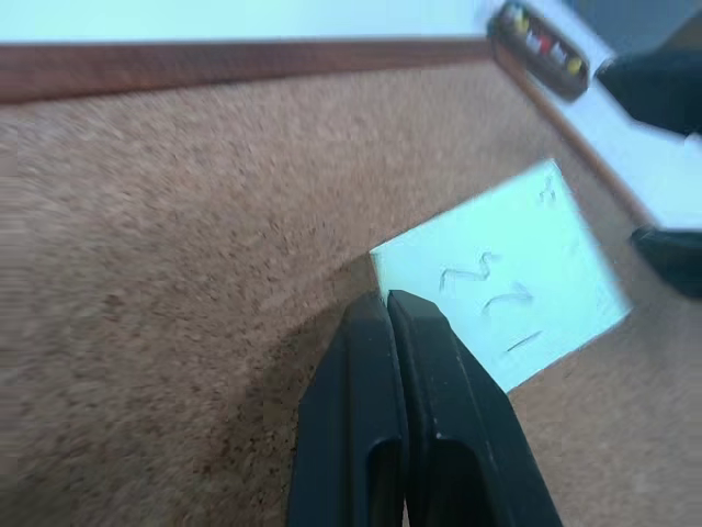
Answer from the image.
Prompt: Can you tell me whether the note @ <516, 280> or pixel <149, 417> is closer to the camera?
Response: Looks like pixel <149, 417>.

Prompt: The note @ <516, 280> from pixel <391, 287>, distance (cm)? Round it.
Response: It comes to 4 cm.

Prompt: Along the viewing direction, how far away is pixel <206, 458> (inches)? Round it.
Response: That's 3 in.

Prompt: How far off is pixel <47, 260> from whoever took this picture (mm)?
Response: About 86 mm.

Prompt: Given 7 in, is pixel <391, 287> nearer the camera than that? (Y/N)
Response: Y

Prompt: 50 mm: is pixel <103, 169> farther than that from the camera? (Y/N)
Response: Y

